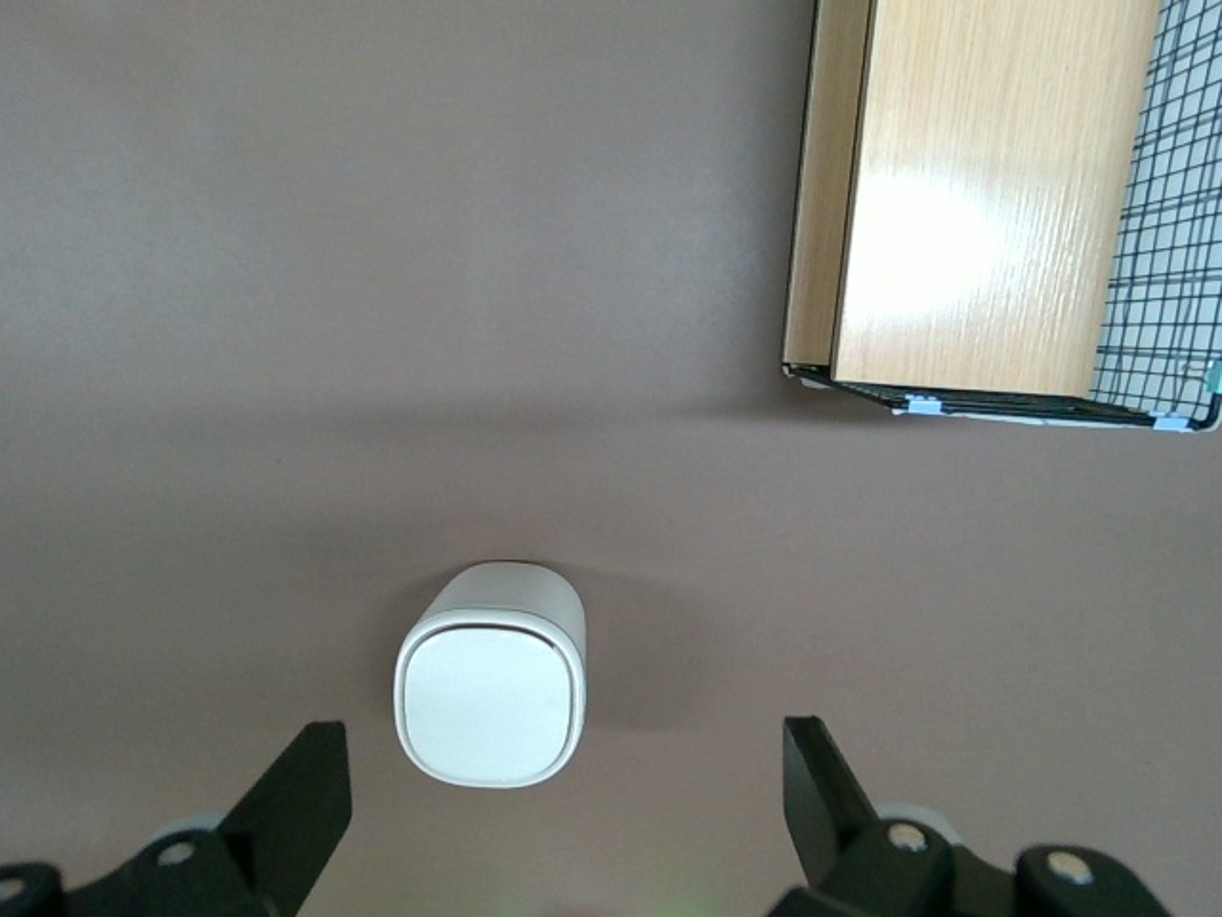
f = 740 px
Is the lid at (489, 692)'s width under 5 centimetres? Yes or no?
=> no
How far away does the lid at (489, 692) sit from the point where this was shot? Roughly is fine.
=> 0.51 metres
